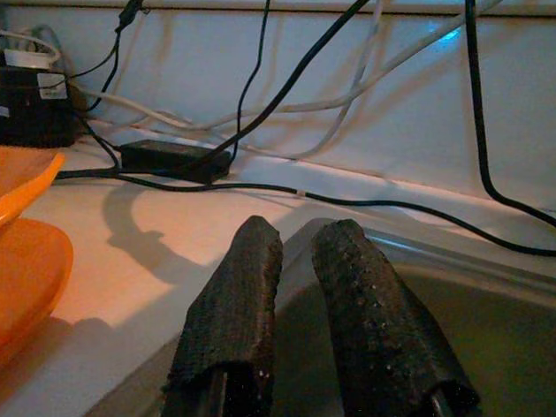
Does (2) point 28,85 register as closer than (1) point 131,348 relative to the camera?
No

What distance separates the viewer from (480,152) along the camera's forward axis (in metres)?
0.27

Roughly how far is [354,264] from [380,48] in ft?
1.04

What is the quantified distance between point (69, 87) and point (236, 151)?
0.32 meters

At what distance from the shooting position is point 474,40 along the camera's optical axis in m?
0.24

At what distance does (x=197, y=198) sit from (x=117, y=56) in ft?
0.87

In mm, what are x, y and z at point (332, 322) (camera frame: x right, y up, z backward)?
(12, -25, -78)

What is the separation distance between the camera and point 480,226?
13.42 inches

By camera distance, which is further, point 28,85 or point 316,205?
point 28,85

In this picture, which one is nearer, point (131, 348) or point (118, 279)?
point (131, 348)

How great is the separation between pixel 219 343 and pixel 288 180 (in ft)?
1.20

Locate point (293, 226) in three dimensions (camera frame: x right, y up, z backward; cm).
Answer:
(1.4, -1.7, -34.1)

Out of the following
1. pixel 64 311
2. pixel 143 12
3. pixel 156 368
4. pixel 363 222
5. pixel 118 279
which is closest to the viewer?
pixel 156 368

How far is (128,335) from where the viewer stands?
0.19m

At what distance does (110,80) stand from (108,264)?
1.213 ft

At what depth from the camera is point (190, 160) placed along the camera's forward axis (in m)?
0.42

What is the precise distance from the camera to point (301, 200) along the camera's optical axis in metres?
0.40

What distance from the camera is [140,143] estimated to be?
1.534ft

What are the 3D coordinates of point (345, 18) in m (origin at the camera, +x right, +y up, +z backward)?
(0.055, 0.156, -0.287)

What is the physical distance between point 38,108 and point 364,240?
55.1 cm

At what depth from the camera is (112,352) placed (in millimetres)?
179

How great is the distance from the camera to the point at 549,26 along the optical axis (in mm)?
281

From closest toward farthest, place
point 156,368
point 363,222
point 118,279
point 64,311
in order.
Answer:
1. point 156,368
2. point 64,311
3. point 118,279
4. point 363,222
